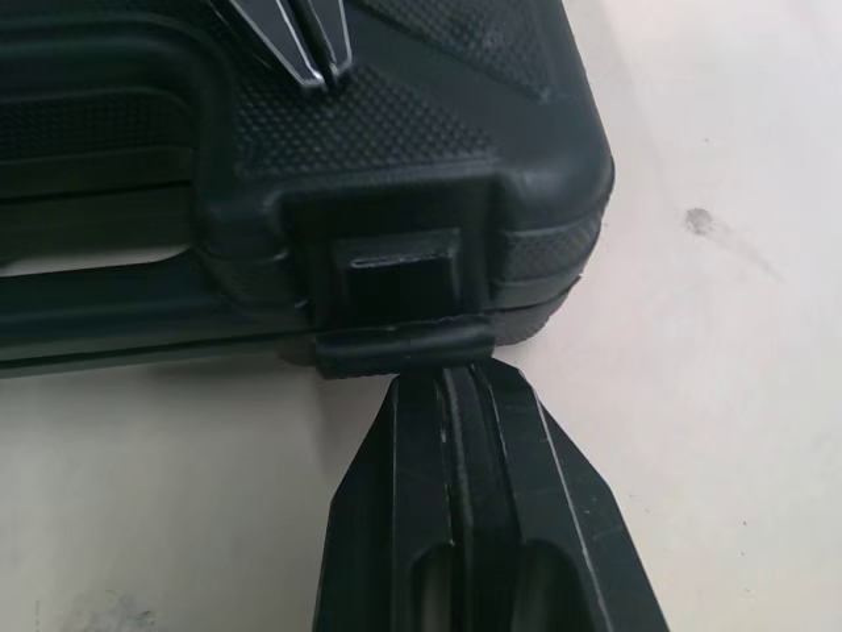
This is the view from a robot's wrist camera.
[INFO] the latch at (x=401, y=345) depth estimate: 0.08 m.
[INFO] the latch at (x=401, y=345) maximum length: 0.03 m.
